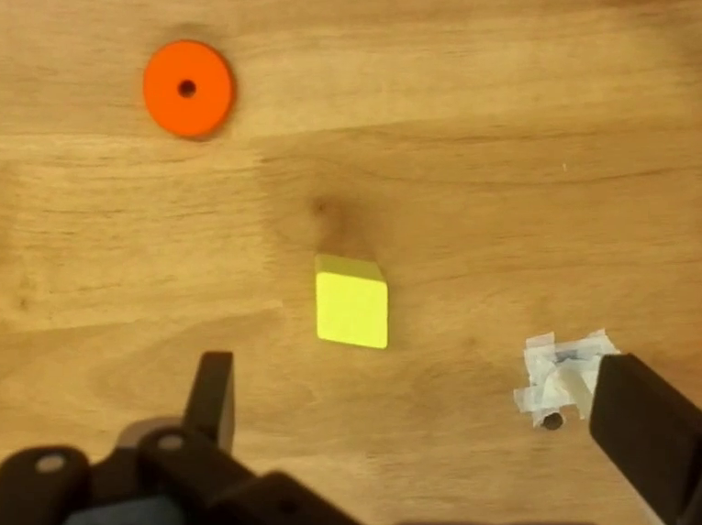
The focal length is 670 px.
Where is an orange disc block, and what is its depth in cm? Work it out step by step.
Location: (187, 71)
Edges: (188, 40), (188, 136)
Size in pixels = 136 − 40 = 96 px
Actual size ≈ 3.7 cm
Depth = focal length × actual size ÷ size in pixels = 670 × 3.7 ÷ 96 = 25.8 cm
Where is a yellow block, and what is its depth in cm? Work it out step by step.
Location: (351, 282)
Edges: (317, 301), (387, 301)
Size in pixels = 387 − 317 = 70 px
Actual size ≈ 2.8 cm
Depth = focal length × actual size ÷ size in pixels = 670 × 2.8 ÷ 70 = 26.8 cm
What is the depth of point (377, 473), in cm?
32.9
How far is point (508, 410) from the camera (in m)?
0.318
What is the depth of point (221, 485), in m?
0.099
